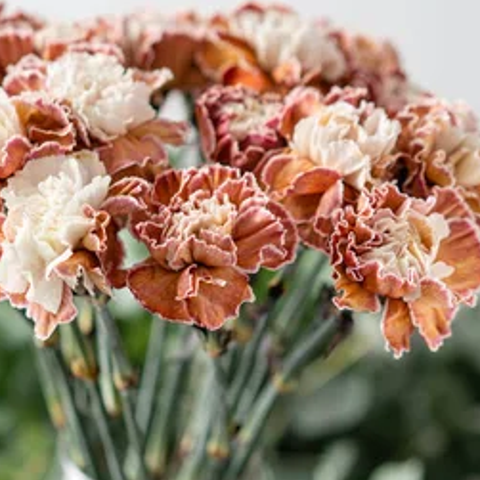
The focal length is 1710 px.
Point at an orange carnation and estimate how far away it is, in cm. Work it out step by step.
Location: (207, 243)
Edges: (150, 310), (257, 186)
Apparent size = sqrt((257 - 150)^2 + (310 - 186)^2) = 164 px
Physical size ≈ 6.3 cm
Distance from the camera = focal length * physical size / apparent size = 1710 * 6.3 / 164 = 65.7 cm
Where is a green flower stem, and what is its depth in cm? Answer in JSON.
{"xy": [125, 392], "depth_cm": 74.7}
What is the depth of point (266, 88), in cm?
75.4
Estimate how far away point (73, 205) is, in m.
0.652
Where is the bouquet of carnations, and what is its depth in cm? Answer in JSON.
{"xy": [178, 230], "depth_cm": 65.7}
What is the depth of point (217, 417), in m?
0.776
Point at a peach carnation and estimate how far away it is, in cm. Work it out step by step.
Location: (50, 240)
Edges: (23, 308), (83, 152)
Apparent size = sqrt((83 - 23)^2 + (308 - 152)^2) = 167 px
Physical size ≈ 6.4 cm
Distance from the camera = focal length * physical size / apparent size = 1710 * 6.4 / 167 = 65.5 cm
